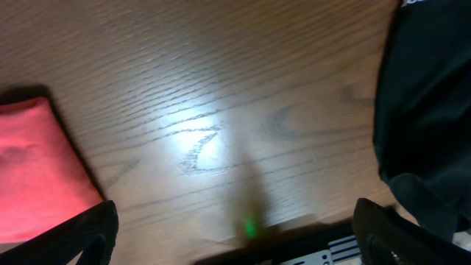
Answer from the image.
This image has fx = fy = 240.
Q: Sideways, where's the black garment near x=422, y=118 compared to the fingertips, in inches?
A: Just about 7 in to the right.
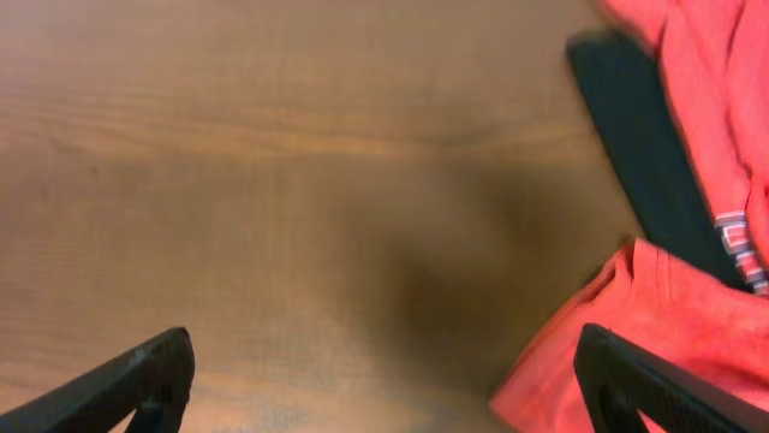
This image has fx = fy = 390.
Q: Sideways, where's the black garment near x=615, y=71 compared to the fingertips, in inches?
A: Just about 8 in to the right.
